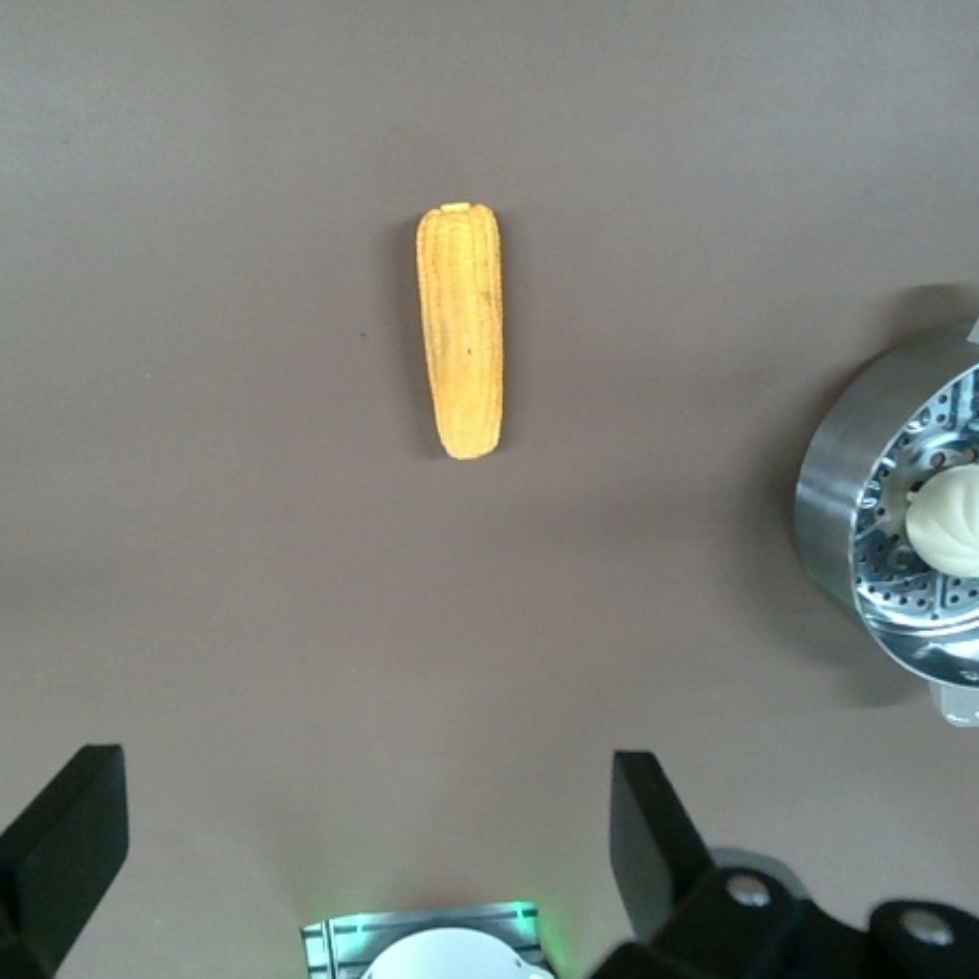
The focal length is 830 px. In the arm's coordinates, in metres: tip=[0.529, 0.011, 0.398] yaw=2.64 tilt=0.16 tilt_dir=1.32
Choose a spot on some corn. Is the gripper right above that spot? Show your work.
Corn: pixel (456, 236)
Where the gripper would land: (383, 396)
Offset right in the picture ≈ 0.045 m
Offset up in the picture ≈ 0.102 m
Picture right, in the arm's axes = (cos(yaw), sin(yaw)) = (cos(2.64), sin(2.64)) = (-0.877, 0.481)
Picture up, in the arm's axes = (-sin(yaw), cos(yaw)) = (-0.481, -0.877)
Move = offset right × picture right + offset up × picture up = 0.045 × (-0.877, 0.481) + 0.102 × (-0.481, -0.877) = (-0.089, -0.068) m
New position = tip + move = (0.529, 0.011) + (-0.089, -0.068) = (0.440, -0.057) m
Length of the move = √((-0.089)² + (-0.068)²) = 0.112 m
Lined up (within 0.02 m)? 0.112 ≥ 0.02, so no
